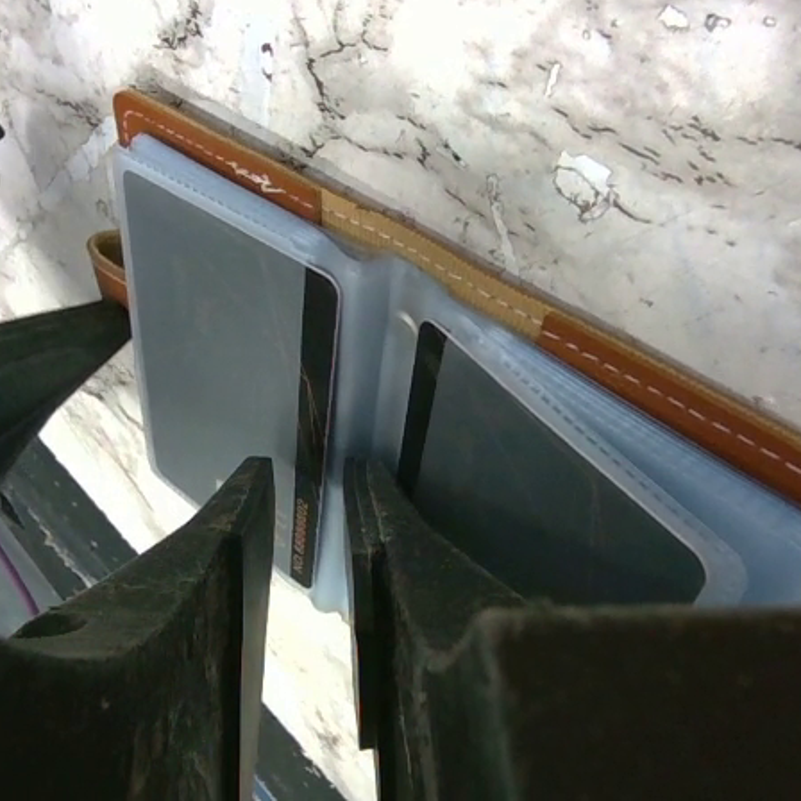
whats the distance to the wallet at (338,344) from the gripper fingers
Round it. ~1 inch.
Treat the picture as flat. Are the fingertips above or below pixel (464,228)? In the picture, the fingertips are below pixel (464,228).
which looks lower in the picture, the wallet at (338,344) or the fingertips The fingertips are lower in the picture.
